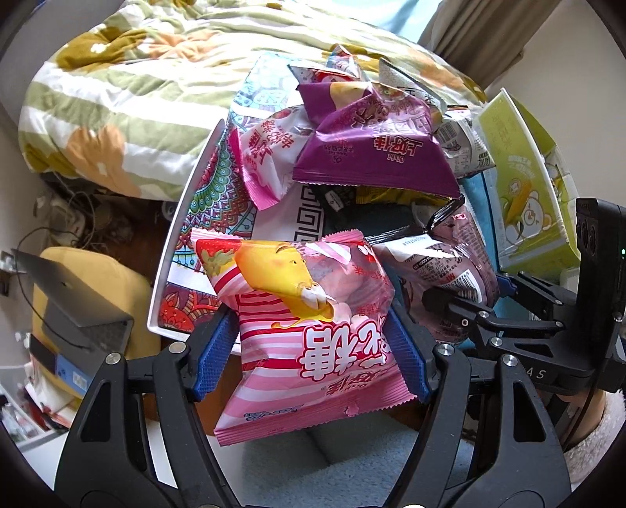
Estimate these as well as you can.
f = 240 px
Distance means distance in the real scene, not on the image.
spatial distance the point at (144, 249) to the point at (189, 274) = 90.1 centimetres.
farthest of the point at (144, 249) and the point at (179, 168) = The point at (144, 249).
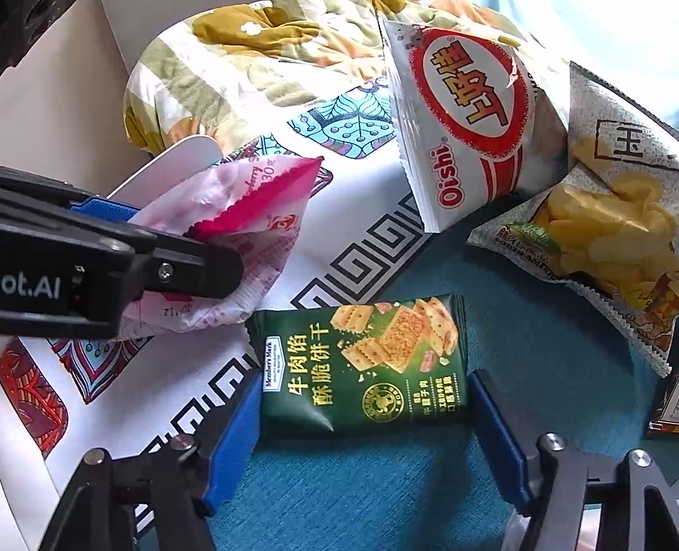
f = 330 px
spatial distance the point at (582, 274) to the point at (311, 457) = 12.7 centimetres.
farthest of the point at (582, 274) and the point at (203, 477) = The point at (582, 274).
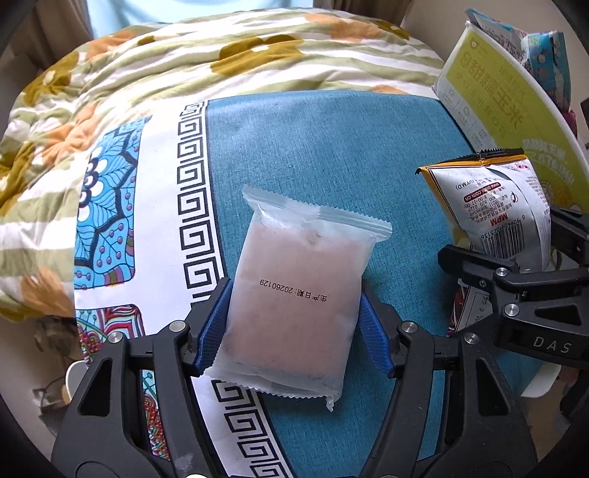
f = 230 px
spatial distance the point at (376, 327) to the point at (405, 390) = 3.5 centimetres.
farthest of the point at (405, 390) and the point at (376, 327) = The point at (376, 327).
